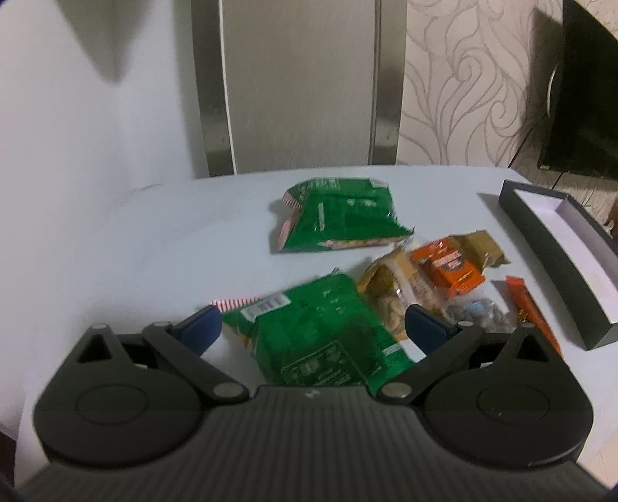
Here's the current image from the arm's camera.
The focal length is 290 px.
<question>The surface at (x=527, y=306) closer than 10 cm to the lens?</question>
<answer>Nope.</answer>
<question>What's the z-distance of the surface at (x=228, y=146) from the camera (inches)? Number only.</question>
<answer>20.5</answer>
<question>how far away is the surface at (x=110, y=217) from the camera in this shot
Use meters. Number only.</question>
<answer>0.374</answer>
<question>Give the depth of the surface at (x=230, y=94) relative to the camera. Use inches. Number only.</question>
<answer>18.4</answer>
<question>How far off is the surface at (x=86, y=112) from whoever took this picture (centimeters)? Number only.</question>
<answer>35.5</answer>
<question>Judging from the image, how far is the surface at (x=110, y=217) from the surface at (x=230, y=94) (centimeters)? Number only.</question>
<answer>30.3</answer>
